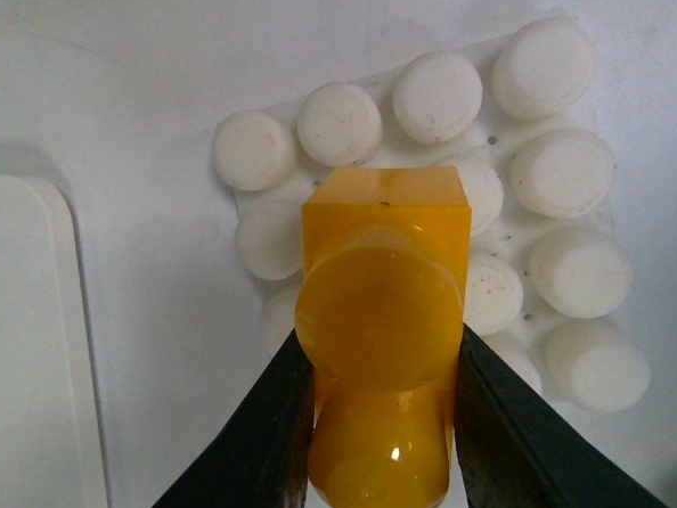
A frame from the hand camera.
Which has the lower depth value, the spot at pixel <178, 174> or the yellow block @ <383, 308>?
The yellow block @ <383, 308>, I think.

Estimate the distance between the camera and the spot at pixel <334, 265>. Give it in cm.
Around 7.0 cm.

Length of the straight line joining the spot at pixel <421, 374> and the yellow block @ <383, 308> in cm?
roughly 1.3 cm

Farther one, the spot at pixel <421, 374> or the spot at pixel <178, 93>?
The spot at pixel <178, 93> lies farther out.

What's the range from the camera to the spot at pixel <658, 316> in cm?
16.3 cm or so.

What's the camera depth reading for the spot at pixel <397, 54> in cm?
16.8 cm from the camera.

